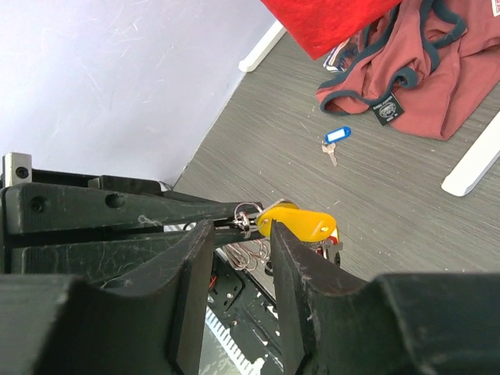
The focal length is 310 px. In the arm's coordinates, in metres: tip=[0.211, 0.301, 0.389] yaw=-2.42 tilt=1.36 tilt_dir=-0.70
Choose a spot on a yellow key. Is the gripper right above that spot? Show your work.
Yellow key: pixel (311, 226)
Going straight down, the gripper lands at: (401, 295)
Gap right in the image ≈ 0.020 m (as if seen from straight overhead; perspective puts the point's pixel left of the landing spot)
Gap up in the image ≈ 0.008 m
Image right, in the arm's axes = (cos(yaw), sin(yaw)) = (cos(-2.42), sin(-2.42)) = (-0.751, -0.661)
Image up, in the arm's axes = (-sin(yaw), cos(yaw)) = (0.661, -0.751)
Move = gap right · image right + gap up · image up = 0.020 · (-0.751, -0.661) + 0.008 · (0.661, -0.751) = (-0.010, -0.019) m
Goal = tip + move = (0.211, 0.301) + (-0.010, -0.019) = (0.201, 0.282) m
Length of the move = √((-0.010)² + (-0.019)²) = 0.021 m
Lined up (within 0.02 m)? 0.021 ≥ 0.02, so no
